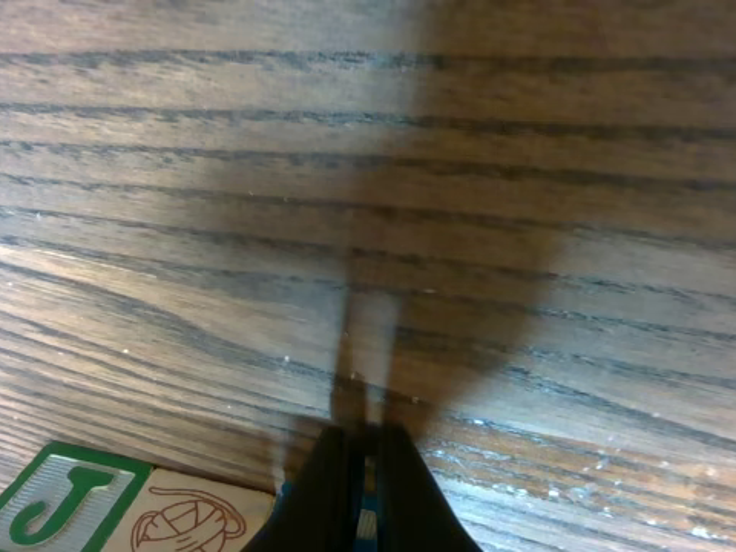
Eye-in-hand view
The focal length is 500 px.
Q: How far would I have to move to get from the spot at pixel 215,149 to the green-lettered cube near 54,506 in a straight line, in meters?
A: 0.091
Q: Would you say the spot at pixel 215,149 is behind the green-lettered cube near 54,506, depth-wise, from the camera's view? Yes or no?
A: No
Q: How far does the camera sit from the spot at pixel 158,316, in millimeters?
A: 92
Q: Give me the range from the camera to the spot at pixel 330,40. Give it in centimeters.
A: 6.1
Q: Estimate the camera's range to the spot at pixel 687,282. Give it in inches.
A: 2.7
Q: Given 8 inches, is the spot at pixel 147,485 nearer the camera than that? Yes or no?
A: Yes
